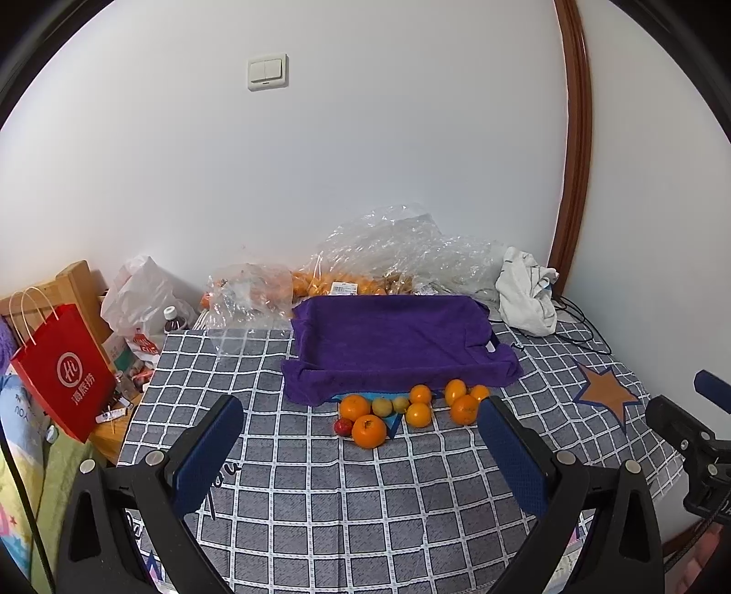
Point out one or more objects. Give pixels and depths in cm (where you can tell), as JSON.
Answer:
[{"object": "double light switch", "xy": [267, 72]}, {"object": "white cap", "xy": [169, 310], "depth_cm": 50.3}, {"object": "white plastic bag", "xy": [137, 297], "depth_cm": 47.4}, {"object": "crumpled white cloth", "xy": [526, 290], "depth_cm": 50.6}, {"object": "red paper bag", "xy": [64, 370]}, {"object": "checked bedspread", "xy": [366, 494], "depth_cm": 26.5}]

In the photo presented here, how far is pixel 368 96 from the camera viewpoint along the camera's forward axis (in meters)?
0.46

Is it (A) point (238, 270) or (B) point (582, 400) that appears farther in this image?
(A) point (238, 270)

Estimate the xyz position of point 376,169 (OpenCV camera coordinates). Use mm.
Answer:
(34, -327, 560)

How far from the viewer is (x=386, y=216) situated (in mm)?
619

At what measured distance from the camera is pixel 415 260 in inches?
24.45

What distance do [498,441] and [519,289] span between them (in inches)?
20.51

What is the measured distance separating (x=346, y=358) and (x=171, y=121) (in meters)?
0.67

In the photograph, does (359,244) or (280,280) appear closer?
(280,280)

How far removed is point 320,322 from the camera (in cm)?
50.7

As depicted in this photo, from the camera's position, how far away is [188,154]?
1.568 ft

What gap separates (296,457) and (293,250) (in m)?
0.48

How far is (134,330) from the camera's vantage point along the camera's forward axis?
0.52m

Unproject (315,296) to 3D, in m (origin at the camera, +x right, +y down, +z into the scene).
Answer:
(-0.088, -0.041, 0.544)

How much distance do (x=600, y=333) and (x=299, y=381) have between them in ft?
2.46

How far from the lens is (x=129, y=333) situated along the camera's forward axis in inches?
20.27

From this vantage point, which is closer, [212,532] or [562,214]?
[212,532]

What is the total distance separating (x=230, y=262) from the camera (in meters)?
0.64
